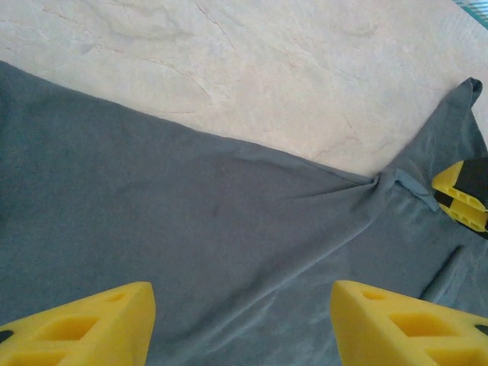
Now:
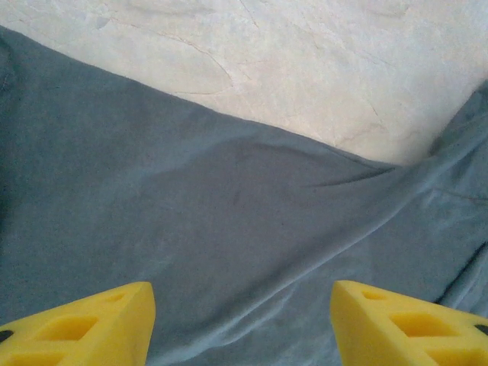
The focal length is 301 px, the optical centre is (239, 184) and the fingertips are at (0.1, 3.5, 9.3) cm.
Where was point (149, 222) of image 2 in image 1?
[132, 236]
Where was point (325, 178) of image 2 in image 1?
[301, 190]
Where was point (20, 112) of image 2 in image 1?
[7, 136]
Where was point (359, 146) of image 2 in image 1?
[334, 157]
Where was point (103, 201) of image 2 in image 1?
[87, 217]
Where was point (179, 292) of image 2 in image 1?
[163, 303]
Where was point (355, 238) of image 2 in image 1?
[333, 246]
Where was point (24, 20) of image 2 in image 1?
[11, 48]
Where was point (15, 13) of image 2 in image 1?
[3, 42]
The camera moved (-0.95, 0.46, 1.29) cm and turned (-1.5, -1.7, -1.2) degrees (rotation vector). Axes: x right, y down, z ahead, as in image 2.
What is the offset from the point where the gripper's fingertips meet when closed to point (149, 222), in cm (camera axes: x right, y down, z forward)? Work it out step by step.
In image 1: (132, 236)
Lens distortion: small
Without the rotation = (132, 236) rotated by (1.5, 1.7, 1.2) degrees = (141, 225)
Disparity in x = 141 - 149 = -8 px, too small to triangulate
Estimated depth: about 21.2 cm
Right of the camera = (x - centre x) * depth / focal length = (149 - 239) * 21.2 / 301 = -6.3 cm
Down from the camera = (y - centre y) * depth / focal length = (222 - 184) * 21.2 / 301 = 2.7 cm
From the fingertips = (right, down, depth) - fingertips = (-6.3, 2.7, 21.2) - (0.1, 3.5, 9.3) = (-6.4, -0.8, 11.9) cm
Between the fingers? no
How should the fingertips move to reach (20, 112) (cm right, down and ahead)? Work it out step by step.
In image 1: (7, 136)
Lens distortion: small
Without the rotation = (7, 136) rotated by (1.5, 1.7, 1.2) degrees = (21, 124)
Disparity in y = 124 - 112 = 12 px
Pixels from centre = 124 - 184 = -60 px
Depth = (focal length * move down - pixels from centre * move ahead) / disparity = (301 * 0.46 - (-60) * 1.29) / 12 = (138.46 - (-77.4)) / 12 = 215.86 / 12 = 18.0 cm
Right of the camera: about -13.3 cm
Down from the camera: about -4.3 cm
From the fingertips = (right, down, depth) - fingertips = (-13.3, -4.3, 18.0) - (0.1, 3.5, 9.3) = (-13.4, -7.8, 8.7) cm
Between the fingers? no
